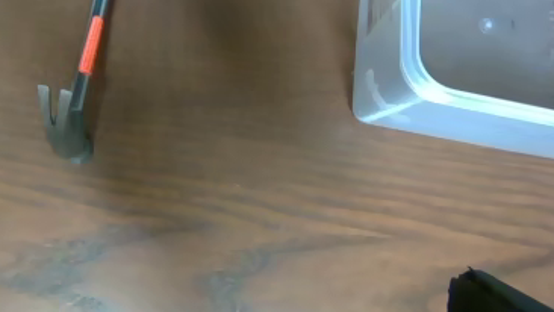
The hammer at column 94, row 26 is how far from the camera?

255 mm

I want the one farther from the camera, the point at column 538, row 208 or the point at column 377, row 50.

the point at column 538, row 208

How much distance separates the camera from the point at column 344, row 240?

294 mm

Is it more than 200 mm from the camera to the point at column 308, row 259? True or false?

true

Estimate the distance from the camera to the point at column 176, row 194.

277 mm

